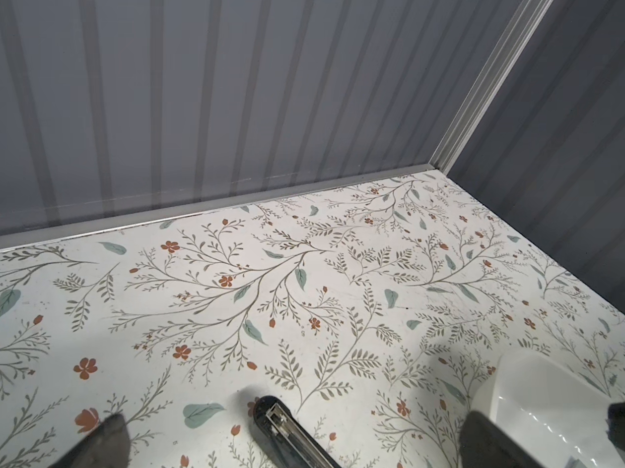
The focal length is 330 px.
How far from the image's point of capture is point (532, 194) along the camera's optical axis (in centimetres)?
70.7

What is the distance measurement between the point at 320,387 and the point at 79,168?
0.331m

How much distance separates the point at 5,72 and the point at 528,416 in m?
0.578

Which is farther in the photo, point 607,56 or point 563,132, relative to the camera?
point 563,132

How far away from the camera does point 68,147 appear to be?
13.00 inches

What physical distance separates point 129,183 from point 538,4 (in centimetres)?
74.6

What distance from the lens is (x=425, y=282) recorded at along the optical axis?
1.549 ft

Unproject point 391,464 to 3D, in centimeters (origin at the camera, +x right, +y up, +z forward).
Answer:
(6.6, -18.4, 28.5)

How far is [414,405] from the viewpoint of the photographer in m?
0.332

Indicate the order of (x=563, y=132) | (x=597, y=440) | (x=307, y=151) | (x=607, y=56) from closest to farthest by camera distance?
(x=597, y=440), (x=307, y=151), (x=607, y=56), (x=563, y=132)

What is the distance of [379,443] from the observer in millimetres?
294

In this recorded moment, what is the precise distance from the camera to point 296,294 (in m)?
0.384

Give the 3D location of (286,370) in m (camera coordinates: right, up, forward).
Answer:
(-0.026, -0.121, 0.314)

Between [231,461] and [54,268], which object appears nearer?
[231,461]

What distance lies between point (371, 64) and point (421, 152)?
0.322 meters

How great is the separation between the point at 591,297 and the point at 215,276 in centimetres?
60.7

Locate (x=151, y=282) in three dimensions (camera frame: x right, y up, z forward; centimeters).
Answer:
(-16.7, -4.7, 33.3)

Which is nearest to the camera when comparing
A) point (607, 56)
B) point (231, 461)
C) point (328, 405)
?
point (231, 461)

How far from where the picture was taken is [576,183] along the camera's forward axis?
2.125ft

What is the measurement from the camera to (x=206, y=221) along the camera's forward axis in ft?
1.382

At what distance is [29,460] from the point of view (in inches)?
8.22

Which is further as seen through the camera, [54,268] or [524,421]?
[524,421]

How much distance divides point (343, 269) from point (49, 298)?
316 mm
